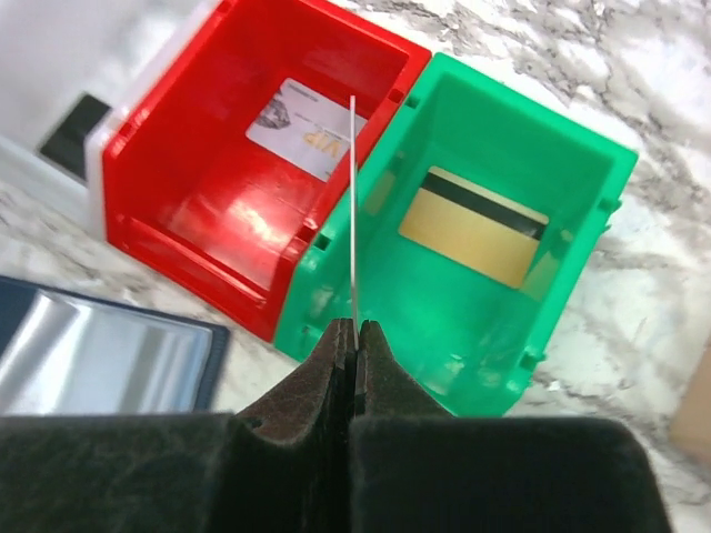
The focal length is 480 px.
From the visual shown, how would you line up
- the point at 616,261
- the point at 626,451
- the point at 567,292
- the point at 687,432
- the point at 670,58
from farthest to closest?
the point at 670,58, the point at 616,261, the point at 687,432, the point at 567,292, the point at 626,451

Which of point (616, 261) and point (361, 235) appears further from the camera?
point (616, 261)

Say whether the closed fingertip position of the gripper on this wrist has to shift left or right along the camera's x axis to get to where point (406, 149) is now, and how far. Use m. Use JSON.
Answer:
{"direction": "right", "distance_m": 0.027}

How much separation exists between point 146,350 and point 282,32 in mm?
214

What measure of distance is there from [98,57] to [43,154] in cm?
8.1

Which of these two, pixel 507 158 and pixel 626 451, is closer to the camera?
pixel 626 451

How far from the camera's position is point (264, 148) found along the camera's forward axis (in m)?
0.33

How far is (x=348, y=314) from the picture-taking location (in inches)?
11.82

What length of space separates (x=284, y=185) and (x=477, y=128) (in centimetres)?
13.1

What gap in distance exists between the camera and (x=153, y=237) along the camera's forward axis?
0.900 ft

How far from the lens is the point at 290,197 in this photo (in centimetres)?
32.5

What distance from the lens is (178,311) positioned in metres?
0.31

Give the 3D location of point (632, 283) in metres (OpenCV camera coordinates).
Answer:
(0.179, 0.011, 0.302)

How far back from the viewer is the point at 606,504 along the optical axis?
0.094 feet

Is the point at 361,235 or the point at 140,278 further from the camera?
the point at 140,278

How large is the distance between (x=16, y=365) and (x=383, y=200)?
237mm

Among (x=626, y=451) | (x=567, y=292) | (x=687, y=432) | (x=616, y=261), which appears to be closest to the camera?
(x=626, y=451)

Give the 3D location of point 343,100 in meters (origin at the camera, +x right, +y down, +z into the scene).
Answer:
(-0.008, -0.115, 0.333)

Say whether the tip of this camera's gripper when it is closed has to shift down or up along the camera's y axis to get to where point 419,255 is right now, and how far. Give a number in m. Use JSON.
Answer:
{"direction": "up", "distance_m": 0.026}

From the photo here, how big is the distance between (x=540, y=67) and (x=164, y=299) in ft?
1.00

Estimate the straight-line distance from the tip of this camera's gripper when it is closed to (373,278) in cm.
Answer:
15.8

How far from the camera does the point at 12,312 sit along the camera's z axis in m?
0.30

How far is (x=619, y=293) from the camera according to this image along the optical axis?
0.986ft

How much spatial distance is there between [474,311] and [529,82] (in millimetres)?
172

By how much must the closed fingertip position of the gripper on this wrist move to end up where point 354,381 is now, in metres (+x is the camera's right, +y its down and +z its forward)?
(-0.001, 0.003, -0.054)

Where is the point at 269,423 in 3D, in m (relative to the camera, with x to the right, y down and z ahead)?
(-0.013, 0.024, 0.073)

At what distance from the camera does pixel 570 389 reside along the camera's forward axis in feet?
0.94
